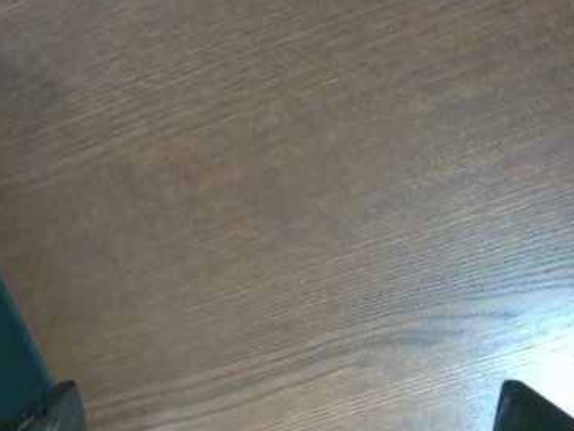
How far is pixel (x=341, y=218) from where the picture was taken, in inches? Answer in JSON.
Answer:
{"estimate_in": 12.2}
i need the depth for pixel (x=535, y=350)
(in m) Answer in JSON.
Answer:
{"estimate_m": 0.311}
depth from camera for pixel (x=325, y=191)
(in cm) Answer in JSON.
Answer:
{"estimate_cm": 31.0}
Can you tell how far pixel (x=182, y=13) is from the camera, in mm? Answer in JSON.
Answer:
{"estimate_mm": 306}
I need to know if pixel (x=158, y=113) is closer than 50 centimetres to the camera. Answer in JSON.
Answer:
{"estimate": true}
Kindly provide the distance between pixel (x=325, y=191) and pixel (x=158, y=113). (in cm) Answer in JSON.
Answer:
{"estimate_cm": 11.1}
